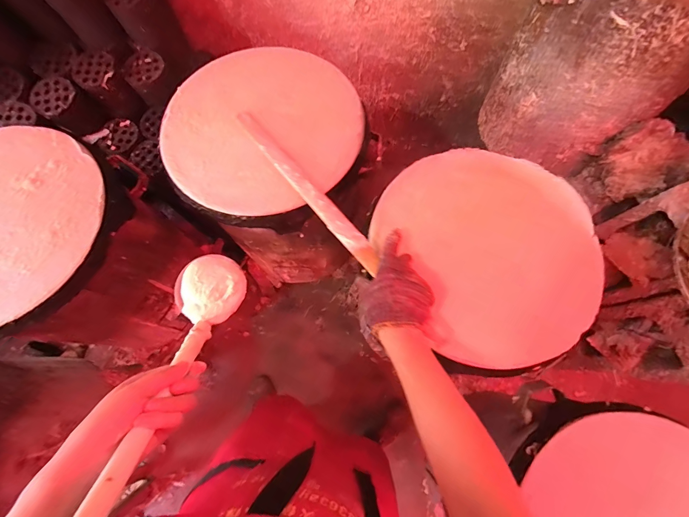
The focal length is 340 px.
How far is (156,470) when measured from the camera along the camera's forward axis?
114.9 centimetres

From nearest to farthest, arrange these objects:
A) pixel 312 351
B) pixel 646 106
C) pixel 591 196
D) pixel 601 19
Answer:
pixel 601 19, pixel 646 106, pixel 591 196, pixel 312 351

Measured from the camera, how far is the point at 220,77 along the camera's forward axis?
66.4 cm

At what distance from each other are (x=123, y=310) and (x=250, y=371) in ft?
2.264

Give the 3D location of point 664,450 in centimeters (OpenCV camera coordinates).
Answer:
(44.4, 26.6, 46.7)

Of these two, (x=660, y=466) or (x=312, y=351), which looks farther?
(x=312, y=351)

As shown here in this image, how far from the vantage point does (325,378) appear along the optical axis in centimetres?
127.1

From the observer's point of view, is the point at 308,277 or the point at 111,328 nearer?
the point at 111,328

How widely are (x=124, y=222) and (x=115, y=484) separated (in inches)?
18.32

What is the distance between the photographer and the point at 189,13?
3.277 feet

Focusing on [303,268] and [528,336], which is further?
[303,268]

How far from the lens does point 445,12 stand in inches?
36.53

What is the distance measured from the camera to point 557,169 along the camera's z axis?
0.854 metres

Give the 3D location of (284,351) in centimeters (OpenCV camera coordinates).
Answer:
(-23.2, 36.3, 130.8)

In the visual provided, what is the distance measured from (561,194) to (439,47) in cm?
68.7

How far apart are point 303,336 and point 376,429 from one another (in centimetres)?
42.1

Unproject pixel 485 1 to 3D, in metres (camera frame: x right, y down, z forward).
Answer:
(0.372, -0.680, 0.889)

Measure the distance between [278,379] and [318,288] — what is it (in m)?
0.381

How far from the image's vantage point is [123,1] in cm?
74.2

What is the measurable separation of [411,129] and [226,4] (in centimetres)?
75.0

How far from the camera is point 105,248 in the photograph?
0.566 m

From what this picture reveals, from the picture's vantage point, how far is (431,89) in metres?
1.168

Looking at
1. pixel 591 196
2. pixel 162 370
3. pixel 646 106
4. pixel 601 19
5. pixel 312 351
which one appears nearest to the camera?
pixel 162 370
